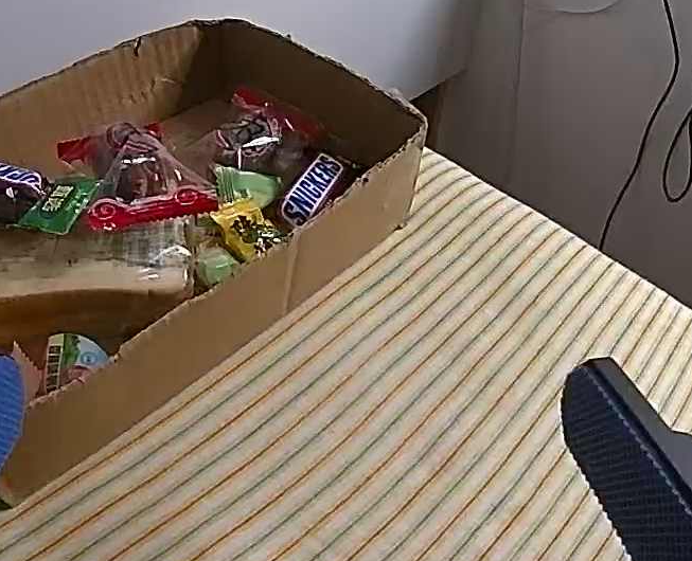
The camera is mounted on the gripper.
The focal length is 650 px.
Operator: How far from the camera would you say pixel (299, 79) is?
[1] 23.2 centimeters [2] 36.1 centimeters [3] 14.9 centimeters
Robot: [2] 36.1 centimeters
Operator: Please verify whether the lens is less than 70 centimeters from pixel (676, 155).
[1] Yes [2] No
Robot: [1] Yes
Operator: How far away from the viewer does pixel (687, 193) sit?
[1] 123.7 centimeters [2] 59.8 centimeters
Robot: [2] 59.8 centimeters
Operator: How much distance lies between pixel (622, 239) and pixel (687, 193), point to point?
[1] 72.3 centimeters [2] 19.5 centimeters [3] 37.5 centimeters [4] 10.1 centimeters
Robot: [4] 10.1 centimeters
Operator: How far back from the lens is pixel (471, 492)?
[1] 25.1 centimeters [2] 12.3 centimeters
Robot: [1] 25.1 centimeters
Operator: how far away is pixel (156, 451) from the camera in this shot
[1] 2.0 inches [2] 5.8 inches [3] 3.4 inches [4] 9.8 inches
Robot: [4] 9.8 inches
